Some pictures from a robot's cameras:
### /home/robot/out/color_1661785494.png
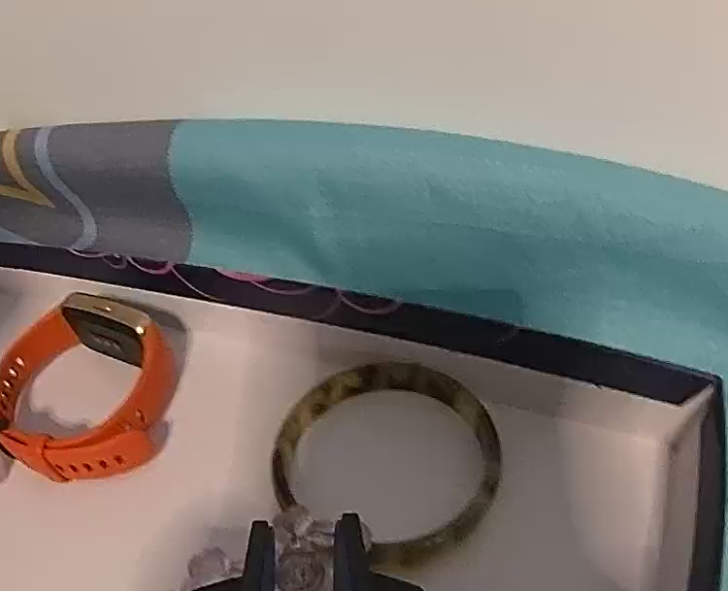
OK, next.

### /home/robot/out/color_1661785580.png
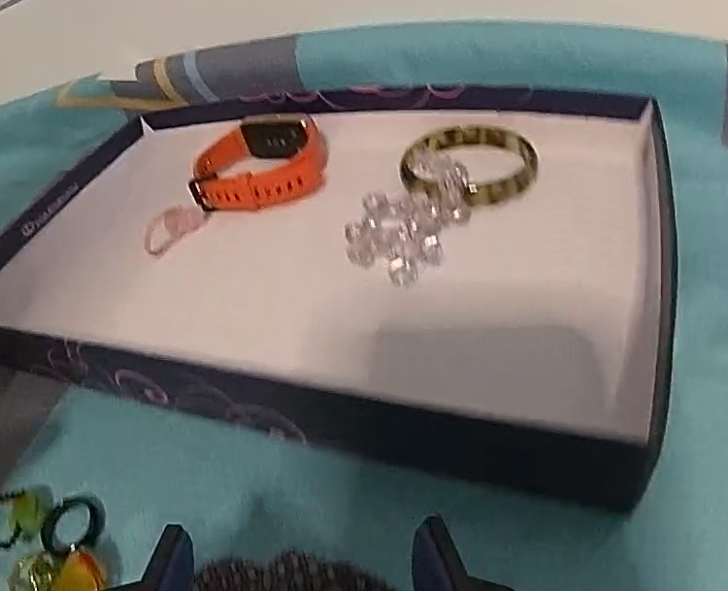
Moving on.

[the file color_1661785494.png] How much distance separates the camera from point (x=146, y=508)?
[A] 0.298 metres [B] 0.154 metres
B
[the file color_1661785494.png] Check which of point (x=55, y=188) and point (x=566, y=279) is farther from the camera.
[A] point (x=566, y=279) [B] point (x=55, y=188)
B
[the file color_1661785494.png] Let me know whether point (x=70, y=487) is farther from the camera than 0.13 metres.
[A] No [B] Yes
B
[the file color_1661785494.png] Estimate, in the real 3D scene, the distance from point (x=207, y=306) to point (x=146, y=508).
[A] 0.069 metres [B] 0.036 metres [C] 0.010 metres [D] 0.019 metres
A
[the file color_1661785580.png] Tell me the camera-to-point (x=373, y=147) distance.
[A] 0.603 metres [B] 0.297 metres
B
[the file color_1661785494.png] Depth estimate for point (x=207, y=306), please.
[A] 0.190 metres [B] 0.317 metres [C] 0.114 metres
A
